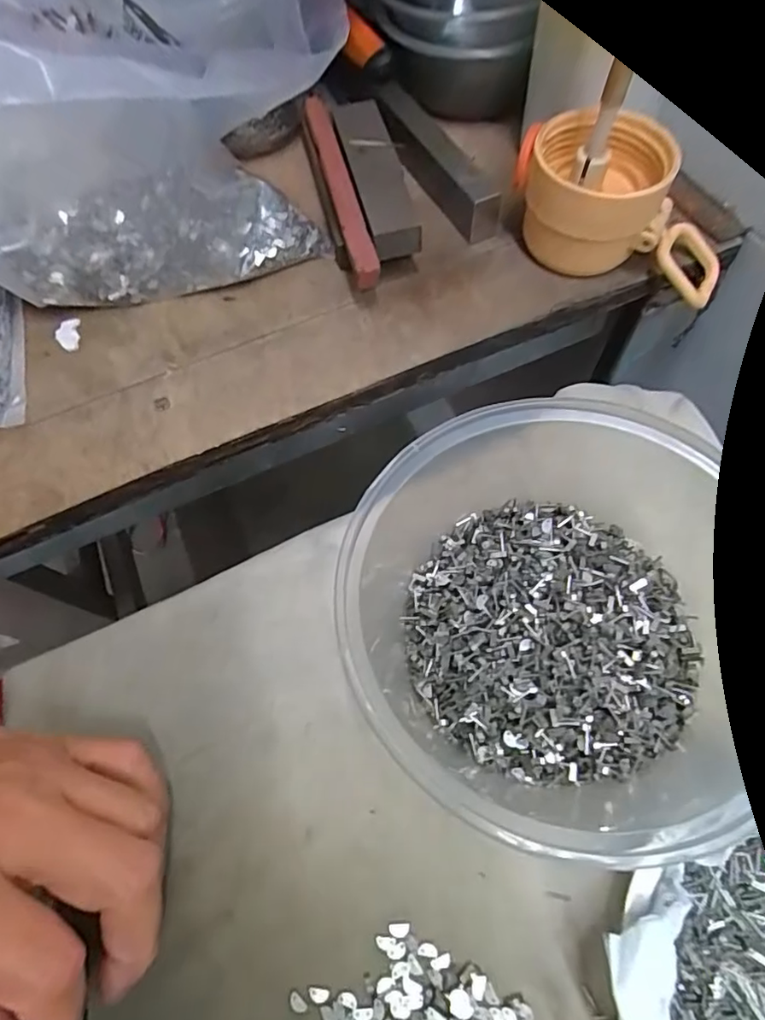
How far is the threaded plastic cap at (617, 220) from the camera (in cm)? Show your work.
Endpoints: (526, 249), (712, 249)
Actual span ≈ 8.8 cm
Span in the image = 712 - 526 = 186 px
Focal length ≈ 560 px
Distance from the camera = focal length × actual span / span in the image = 560 × 8.8 / 186 = 26.5 cm
